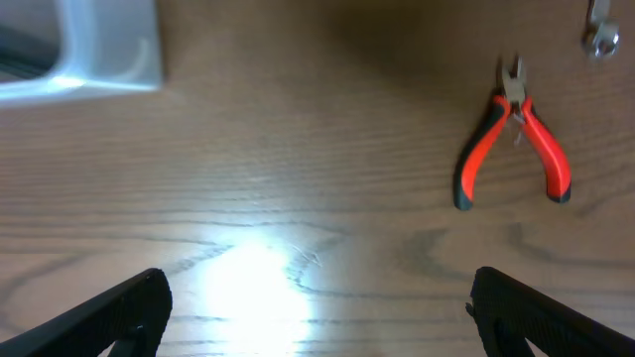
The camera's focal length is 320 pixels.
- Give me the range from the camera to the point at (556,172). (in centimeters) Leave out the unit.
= 22.4
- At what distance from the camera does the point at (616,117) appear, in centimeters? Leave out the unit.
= 22.9
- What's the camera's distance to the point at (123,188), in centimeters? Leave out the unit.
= 23.7
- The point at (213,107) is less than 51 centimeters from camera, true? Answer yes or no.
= yes
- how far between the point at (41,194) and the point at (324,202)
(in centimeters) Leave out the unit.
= 21.1
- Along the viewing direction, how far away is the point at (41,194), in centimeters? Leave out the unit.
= 23.7
